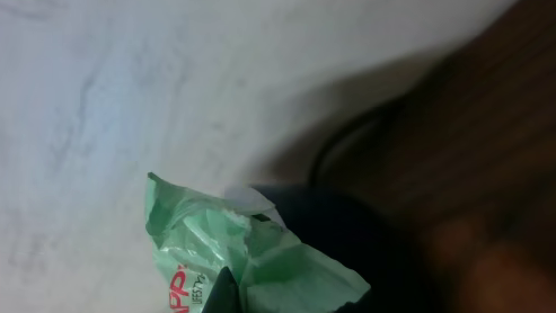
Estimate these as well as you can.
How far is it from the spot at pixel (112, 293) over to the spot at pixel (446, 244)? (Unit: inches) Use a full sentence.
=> The 3D distance between the spot at pixel (112, 293) and the spot at pixel (446, 244) comes to 10.3 in.
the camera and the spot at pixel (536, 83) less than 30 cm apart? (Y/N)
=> Y
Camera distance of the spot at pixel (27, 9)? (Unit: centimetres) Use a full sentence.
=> Along the camera's viewing axis, the spot at pixel (27, 9) is 11.0 cm out.
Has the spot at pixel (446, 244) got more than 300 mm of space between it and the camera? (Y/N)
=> N
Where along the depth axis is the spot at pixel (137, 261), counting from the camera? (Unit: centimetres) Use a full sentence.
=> From the lens, the spot at pixel (137, 261) is about 26.9 cm away.
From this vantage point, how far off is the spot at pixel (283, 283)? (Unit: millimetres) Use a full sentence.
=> From the viewpoint of this photo, the spot at pixel (283, 283) is 78 mm away.
